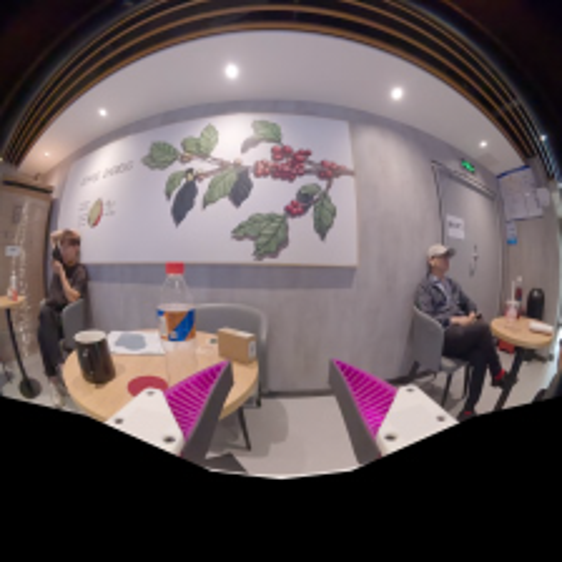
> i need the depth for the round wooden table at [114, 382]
Roughly 31.7 centimetres
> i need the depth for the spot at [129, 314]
Roughly 146.8 centimetres
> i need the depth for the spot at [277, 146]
Roughly 139.6 centimetres
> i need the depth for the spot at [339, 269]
Roughly 152.7 centimetres
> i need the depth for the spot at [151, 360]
Roughly 47.3 centimetres
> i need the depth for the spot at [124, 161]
Roughly 132.5 centimetres
